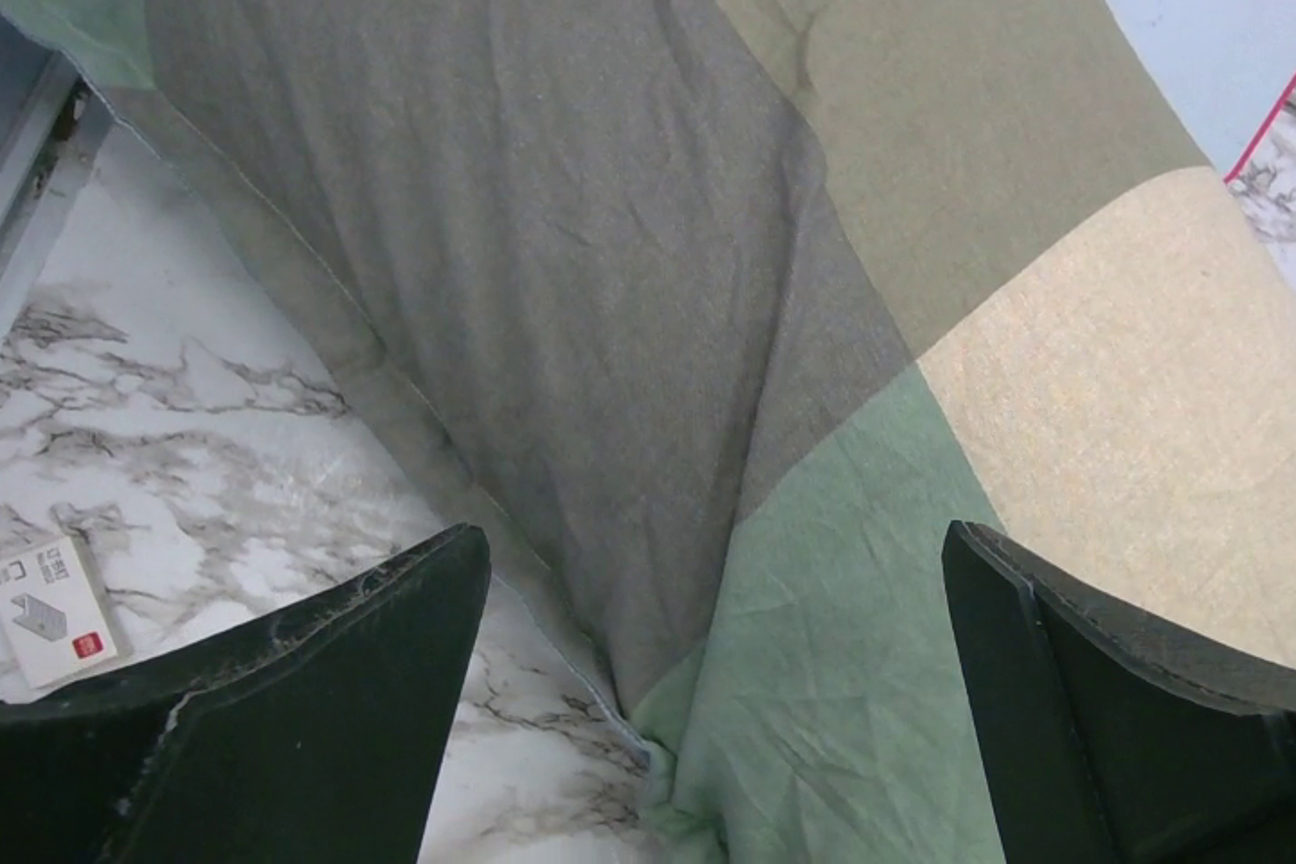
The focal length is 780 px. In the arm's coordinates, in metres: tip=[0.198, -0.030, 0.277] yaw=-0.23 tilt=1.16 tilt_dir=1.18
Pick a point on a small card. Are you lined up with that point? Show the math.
Small card: pixel (56, 609)
Spot straight below the gripper: (586, 596)
Offset right in the picture ≈ -0.202 m
Offset up in the picture ≈ -0.004 m
Picture right, in the arm's axes = (cos(yaw), sin(yaw)) = (cos(-0.23), sin(-0.23)) = (0.974, -0.228)
Picture up, in the arm's axes = (-sin(yaw), cos(yaw)) = (0.228, 0.974)
Move = offset right · picture right + offset up · picture up = -0.202 · (0.974, -0.228) + (-0.004) · (0.228, 0.974) = (-0.198, 0.042) m
New position = tip + move = (0.198, -0.030) + (-0.198, 0.042) = (0.000, 0.012) m
Distance to move = √((-0.198)² + 0.042²) = 0.202 m
Lined up (within 0.02 m)? 0.202 ≥ 0.02, so no
